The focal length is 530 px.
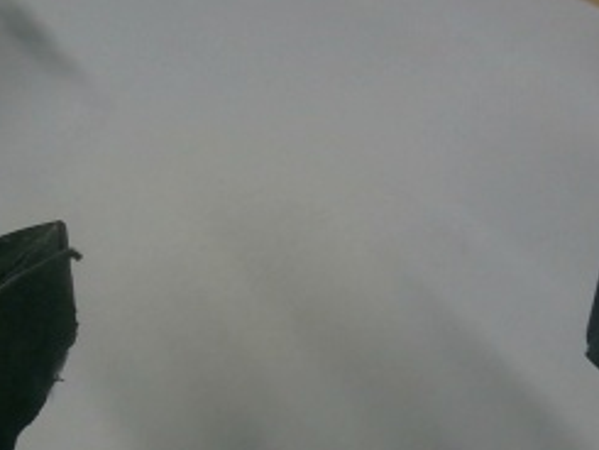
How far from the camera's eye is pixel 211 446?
0.19 meters

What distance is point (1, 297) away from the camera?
67 mm

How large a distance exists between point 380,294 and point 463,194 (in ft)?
0.25

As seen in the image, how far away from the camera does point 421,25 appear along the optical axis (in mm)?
362

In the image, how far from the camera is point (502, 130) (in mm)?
300

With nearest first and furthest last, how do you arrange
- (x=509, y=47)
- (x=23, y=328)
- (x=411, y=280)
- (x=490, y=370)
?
(x=23, y=328), (x=490, y=370), (x=411, y=280), (x=509, y=47)

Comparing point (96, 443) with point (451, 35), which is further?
point (451, 35)

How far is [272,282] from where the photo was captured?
23.2cm

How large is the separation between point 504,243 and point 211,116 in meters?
0.17

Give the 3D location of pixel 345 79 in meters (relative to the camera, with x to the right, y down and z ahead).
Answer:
(0.028, -0.088, 0.322)

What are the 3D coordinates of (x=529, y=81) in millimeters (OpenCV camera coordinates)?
(140, -88, 329)

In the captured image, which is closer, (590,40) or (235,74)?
(235,74)

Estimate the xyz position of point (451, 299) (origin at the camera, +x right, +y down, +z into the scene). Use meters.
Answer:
(0.065, 0.032, 0.232)

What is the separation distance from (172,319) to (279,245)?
5.9 cm

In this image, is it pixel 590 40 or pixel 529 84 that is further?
pixel 590 40

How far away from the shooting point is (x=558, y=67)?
340mm

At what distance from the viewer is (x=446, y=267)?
242 mm

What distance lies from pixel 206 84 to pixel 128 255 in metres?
0.13

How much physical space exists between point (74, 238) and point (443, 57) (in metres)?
0.25

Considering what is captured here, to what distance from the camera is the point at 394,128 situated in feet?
0.97

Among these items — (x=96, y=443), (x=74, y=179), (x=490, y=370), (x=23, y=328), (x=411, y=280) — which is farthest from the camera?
(x=74, y=179)

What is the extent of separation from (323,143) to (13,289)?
0.23 m

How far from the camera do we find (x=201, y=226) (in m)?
0.25
